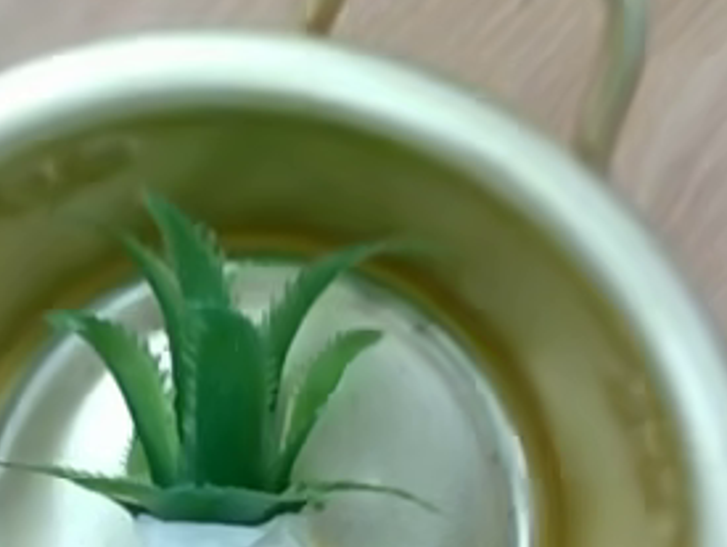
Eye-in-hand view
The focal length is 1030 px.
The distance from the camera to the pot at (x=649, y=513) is 7 inches.
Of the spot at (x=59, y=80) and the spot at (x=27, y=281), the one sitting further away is the spot at (x=27, y=281).
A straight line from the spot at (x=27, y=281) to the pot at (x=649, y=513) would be 5 inches long.
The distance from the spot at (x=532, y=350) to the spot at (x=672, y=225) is 2 inches.
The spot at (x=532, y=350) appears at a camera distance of 8 inches.
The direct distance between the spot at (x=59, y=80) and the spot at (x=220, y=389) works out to 2 inches.
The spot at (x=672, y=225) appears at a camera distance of 9 inches.
